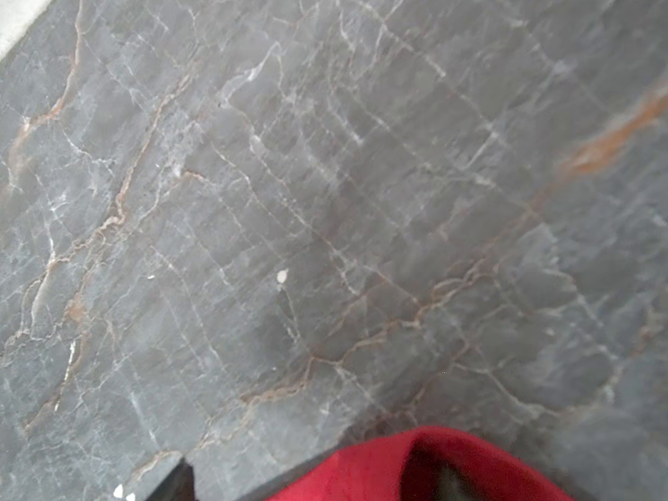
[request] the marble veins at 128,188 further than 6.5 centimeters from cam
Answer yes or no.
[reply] yes
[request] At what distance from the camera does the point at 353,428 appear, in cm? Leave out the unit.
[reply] 10.5
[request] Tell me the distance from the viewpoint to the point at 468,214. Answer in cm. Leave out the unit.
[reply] 9.7
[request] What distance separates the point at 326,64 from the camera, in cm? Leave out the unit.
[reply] 11.5
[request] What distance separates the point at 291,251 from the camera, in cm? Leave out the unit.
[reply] 11.6
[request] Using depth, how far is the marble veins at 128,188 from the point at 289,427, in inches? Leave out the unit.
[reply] 4.2
